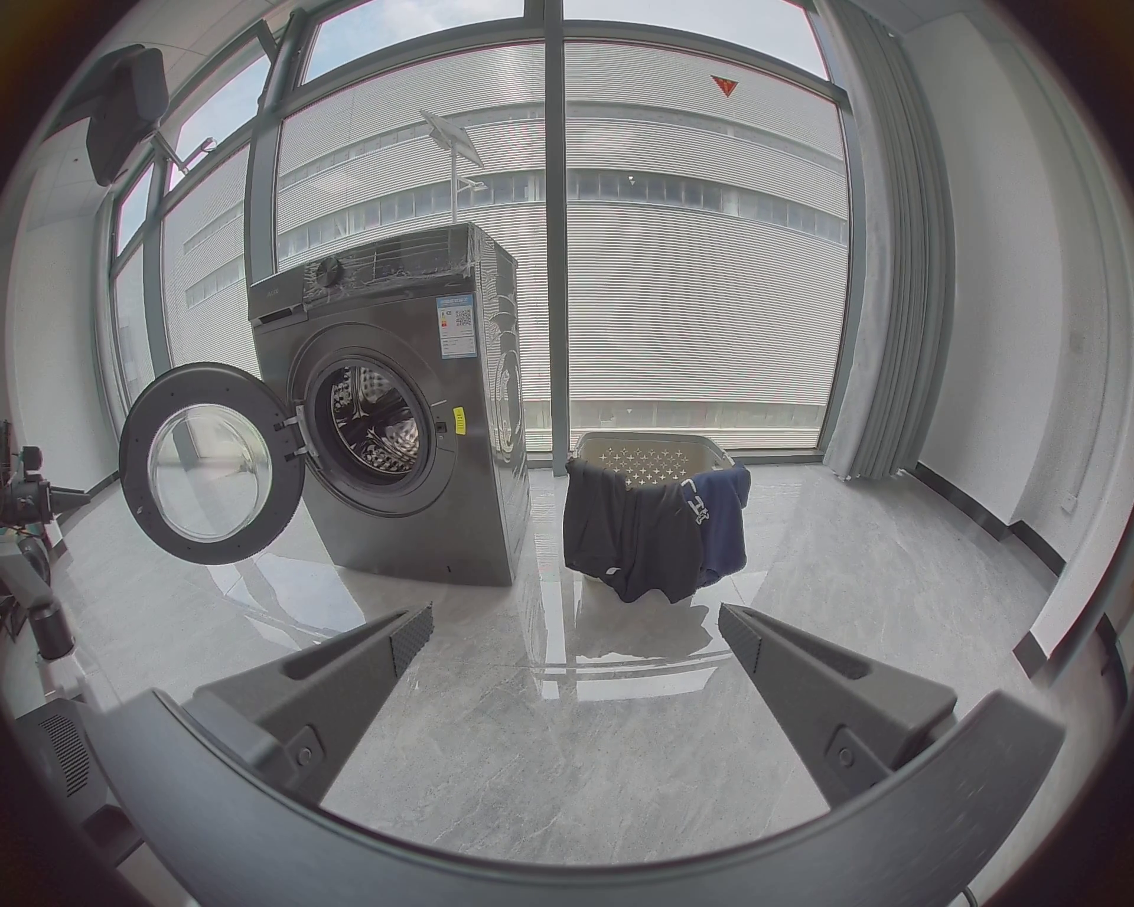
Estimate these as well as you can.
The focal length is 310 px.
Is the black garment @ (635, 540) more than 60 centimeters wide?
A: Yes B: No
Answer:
B
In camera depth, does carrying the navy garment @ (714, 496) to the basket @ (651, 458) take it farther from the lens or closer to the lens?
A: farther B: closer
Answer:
A
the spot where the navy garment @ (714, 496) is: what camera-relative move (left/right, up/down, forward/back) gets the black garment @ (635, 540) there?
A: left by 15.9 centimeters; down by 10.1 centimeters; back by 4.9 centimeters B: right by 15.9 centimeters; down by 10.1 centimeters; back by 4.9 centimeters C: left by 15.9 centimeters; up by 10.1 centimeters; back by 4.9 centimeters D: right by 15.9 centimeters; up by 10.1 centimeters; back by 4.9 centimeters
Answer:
D
